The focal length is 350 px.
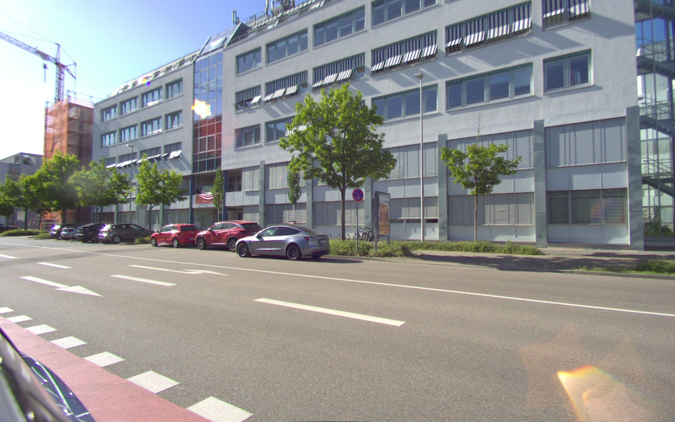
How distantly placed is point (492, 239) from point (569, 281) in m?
12.2

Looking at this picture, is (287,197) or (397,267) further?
(287,197)

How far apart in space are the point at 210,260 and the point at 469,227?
15.4 m

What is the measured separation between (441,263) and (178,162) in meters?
33.7

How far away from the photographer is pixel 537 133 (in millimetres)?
19590

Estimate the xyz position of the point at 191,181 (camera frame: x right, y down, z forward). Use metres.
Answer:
(-15.14, -2.93, 37.58)

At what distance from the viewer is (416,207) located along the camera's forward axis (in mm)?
23628

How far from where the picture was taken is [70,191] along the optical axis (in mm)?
36445

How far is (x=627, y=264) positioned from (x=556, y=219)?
7.33 meters

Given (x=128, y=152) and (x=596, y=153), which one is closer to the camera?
(x=596, y=153)

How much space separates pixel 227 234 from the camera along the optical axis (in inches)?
760

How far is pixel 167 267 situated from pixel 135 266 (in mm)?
1578

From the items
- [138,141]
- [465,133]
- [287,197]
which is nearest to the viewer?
[465,133]

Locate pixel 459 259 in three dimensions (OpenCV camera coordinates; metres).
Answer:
(5.34, 2.02, 14.67)

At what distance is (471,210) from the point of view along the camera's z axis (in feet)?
70.9

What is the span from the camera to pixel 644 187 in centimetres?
1692

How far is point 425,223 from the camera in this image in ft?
76.3

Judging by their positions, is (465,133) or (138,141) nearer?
(465,133)

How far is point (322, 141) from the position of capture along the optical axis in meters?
16.5

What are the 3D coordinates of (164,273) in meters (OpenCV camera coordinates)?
(-5.14, 1.88, 10.71)

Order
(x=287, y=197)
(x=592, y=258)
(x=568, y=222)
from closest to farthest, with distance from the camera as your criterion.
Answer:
(x=592, y=258) < (x=568, y=222) < (x=287, y=197)

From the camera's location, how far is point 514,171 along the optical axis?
17053 millimetres

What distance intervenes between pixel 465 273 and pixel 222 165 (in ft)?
94.5
